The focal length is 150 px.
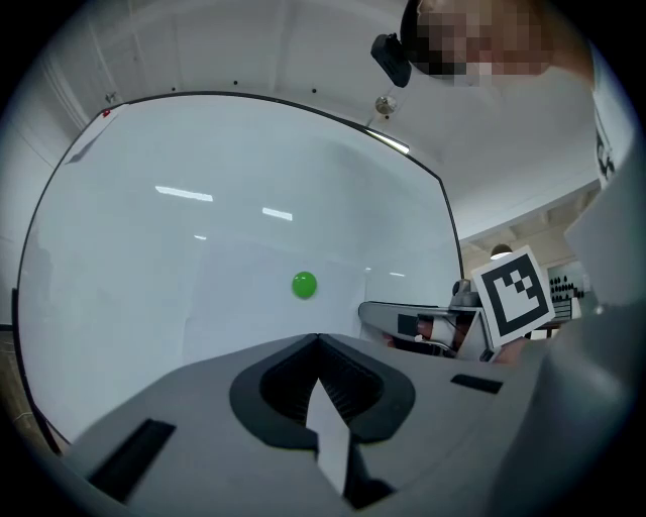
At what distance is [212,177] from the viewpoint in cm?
16.8

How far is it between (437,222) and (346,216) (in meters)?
0.28

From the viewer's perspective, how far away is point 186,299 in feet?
0.43

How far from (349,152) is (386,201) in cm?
12.4

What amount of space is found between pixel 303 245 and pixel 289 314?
86 mm

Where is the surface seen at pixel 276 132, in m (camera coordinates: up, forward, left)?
(0.224, 0.220, 0.083)

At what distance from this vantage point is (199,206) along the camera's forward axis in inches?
6.12

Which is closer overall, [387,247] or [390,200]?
[387,247]

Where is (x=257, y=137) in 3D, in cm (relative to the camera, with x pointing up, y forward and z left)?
(20.2, 20.5, 10.8)

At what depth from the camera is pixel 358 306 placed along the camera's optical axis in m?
0.20

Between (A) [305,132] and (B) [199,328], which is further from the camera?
(A) [305,132]

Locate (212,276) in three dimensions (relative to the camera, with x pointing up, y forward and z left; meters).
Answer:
(-0.020, 0.147, 0.122)

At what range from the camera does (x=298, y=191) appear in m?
0.21

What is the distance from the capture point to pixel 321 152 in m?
0.24

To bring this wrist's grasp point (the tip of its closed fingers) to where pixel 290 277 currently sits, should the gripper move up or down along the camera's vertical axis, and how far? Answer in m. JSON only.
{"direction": "up", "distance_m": 0.031}

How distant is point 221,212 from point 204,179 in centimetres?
6.3

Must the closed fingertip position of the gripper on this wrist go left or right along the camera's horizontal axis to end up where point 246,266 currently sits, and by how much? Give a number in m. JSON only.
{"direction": "left", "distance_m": 0.095}

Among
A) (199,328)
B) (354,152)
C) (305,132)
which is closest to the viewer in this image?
(199,328)

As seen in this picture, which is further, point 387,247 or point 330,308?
point 387,247

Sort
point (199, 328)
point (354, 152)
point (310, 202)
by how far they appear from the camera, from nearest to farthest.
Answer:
point (199, 328) < point (310, 202) < point (354, 152)

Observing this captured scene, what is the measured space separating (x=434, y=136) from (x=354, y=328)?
9.880 feet

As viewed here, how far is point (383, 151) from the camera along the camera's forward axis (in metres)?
0.32

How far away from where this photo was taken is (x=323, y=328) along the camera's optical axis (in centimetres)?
17.9

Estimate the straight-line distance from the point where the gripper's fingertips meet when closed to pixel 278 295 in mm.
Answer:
84

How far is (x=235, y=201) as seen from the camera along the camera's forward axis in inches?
6.84

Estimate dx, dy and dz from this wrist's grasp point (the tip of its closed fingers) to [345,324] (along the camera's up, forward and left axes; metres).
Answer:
(-0.034, 0.080, -0.023)

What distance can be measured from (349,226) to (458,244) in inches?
15.06
